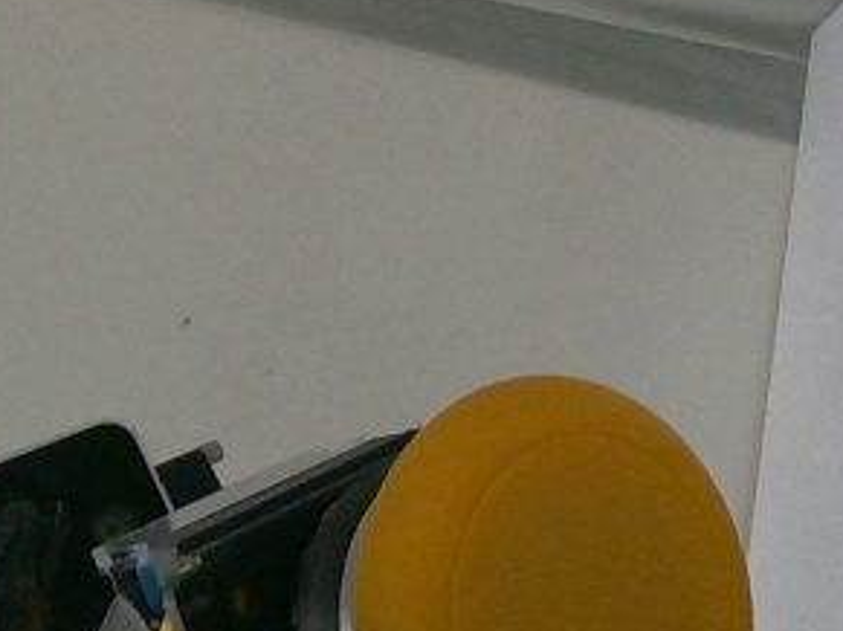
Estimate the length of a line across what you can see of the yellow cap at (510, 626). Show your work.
True span ≈ 3.0 cm
Opposite edges: (354, 626), (751, 626)
Span in pixels = 751 - 354 = 397 px
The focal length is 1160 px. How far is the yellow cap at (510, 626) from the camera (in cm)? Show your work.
Distance from the camera = focal length · true span / span in pixels = 1160 · 3.0 / 397 = 8.8 cm
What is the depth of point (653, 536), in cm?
8.7
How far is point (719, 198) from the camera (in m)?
0.868
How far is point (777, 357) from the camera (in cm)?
81.5
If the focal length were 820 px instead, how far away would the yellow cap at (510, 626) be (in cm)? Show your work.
Distance from the camera = focal length · true span / span in pixels = 820 · 3.0 / 397 = 6.2 cm
